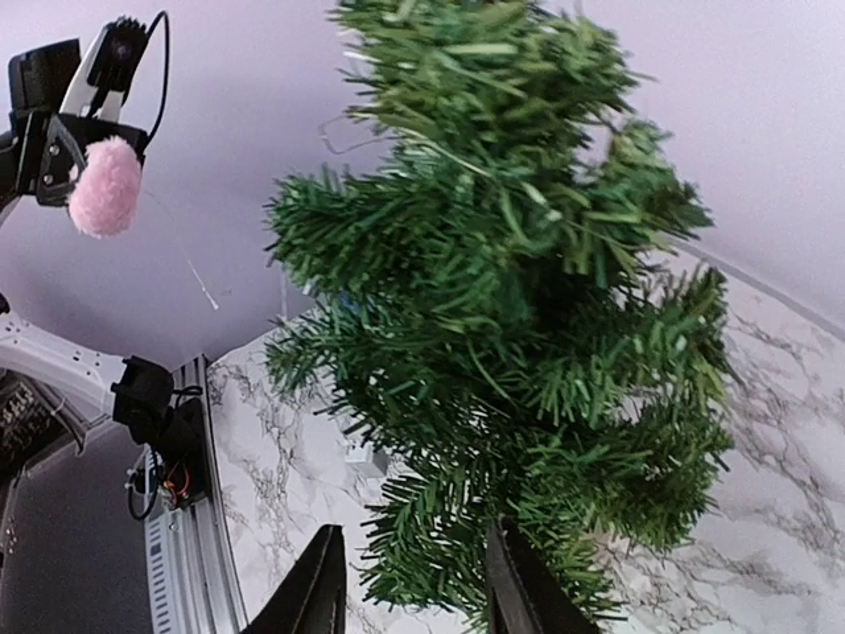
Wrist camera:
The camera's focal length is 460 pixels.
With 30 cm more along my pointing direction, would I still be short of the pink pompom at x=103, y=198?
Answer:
no
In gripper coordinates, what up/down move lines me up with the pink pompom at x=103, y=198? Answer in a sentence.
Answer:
For the arm to point straight at the pink pompom at x=103, y=198, its up/down shift in the gripper's frame is 5.3 cm up.
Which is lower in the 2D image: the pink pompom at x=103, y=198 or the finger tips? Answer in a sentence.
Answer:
In the 2D image, the finger tips appear lower than the pink pompom at x=103, y=198.
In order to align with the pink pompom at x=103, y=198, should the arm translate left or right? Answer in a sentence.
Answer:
For alignment with the pink pompom at x=103, y=198, the direction of travel is left.
